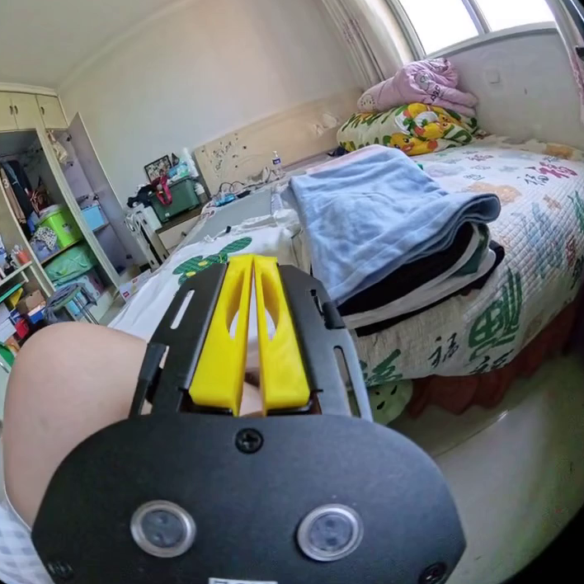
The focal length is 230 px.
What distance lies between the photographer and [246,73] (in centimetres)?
211.2

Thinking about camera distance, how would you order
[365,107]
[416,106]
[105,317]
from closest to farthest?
[416,106] → [365,107] → [105,317]

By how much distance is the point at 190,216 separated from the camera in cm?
244.3

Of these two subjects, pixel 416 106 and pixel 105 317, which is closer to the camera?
pixel 416 106

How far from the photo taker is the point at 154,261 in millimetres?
2672

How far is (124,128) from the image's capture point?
2159 mm

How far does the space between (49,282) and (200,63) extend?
333.0 cm

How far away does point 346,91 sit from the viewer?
2376mm

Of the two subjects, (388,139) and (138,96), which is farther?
(138,96)

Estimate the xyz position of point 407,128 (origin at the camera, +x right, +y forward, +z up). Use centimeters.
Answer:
(81.3, 121.3, 103.1)

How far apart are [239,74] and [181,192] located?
1.774 meters

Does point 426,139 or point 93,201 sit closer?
point 426,139

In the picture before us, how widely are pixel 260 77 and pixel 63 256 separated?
11.306 ft

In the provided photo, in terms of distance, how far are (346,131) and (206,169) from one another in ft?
6.012

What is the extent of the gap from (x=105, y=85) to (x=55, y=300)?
309.6 cm

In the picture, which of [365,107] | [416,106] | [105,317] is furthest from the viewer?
[105,317]

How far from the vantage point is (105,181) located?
8.055 feet

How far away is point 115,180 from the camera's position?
2.504 meters

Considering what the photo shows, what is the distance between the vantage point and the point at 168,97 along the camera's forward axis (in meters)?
2.094

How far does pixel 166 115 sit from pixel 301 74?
1909mm

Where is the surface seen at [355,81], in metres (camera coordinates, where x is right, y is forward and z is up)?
(0.993, 2.308, 2.771)

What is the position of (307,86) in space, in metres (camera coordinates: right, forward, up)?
(0.311, 2.304, 2.635)

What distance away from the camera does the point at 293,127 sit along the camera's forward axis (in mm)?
2545
